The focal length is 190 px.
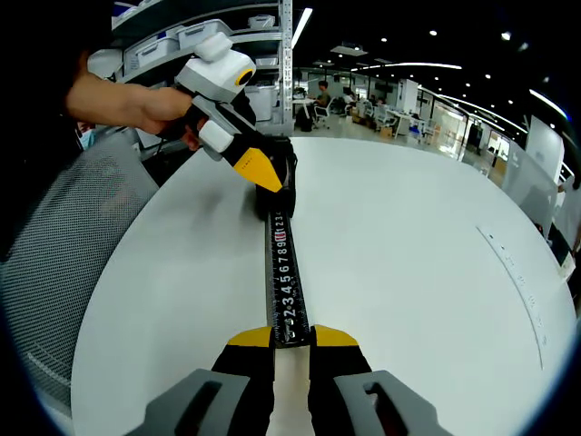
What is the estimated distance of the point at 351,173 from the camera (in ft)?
1.072

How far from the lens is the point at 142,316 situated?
120mm

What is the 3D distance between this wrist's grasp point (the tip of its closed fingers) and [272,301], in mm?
23

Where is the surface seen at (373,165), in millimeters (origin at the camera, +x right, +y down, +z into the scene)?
(170, -141, 364)

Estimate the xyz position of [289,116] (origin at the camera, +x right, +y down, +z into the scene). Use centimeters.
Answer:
(-2.1, -60.1, 87.1)

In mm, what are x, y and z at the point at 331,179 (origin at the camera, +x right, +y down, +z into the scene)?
(64, -87, 303)

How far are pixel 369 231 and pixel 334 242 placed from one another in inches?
1.85

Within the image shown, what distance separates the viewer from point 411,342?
110 millimetres

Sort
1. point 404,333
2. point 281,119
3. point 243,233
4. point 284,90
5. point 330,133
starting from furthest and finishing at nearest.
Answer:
point 330,133 → point 281,119 → point 284,90 → point 243,233 → point 404,333

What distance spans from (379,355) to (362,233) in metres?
0.129

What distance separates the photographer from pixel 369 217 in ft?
0.740

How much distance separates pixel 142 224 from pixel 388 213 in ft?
1.149

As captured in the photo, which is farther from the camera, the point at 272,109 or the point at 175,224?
the point at 272,109

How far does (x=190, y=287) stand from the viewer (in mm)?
148

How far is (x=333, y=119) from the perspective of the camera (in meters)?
4.487

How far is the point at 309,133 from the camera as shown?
3.579 m

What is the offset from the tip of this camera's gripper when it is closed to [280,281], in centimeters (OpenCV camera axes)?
(-1.3, -2.6, 1.3)

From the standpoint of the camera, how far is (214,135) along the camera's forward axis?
15.2 centimetres

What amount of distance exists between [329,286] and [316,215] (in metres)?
0.098

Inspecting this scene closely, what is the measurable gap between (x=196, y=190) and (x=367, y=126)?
5196mm

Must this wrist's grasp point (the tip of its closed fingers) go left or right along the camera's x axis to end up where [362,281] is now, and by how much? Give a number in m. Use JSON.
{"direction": "right", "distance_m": 0.057}

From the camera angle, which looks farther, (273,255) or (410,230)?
(410,230)

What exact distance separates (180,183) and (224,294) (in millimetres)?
279

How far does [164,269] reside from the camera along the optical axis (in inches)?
6.36

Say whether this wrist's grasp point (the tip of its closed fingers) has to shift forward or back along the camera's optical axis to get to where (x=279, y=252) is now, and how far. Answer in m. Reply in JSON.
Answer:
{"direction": "forward", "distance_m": 0.035}

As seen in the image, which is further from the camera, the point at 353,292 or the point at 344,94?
the point at 344,94

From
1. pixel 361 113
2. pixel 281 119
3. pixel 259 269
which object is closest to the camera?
pixel 259 269
